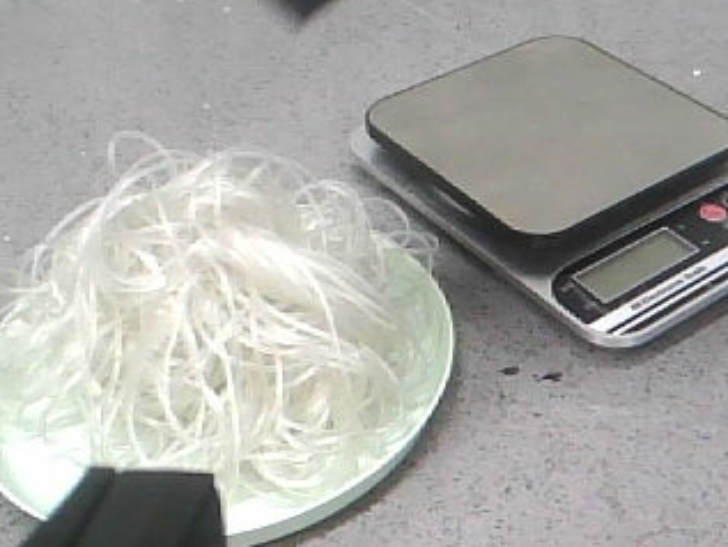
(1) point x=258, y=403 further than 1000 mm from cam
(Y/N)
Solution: N
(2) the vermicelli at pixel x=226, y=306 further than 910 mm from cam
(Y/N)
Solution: N
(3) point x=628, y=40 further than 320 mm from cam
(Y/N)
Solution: Y
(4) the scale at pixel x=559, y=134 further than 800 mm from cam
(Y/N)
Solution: N
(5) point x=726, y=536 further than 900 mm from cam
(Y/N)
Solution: N
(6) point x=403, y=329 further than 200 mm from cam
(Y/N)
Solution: Y
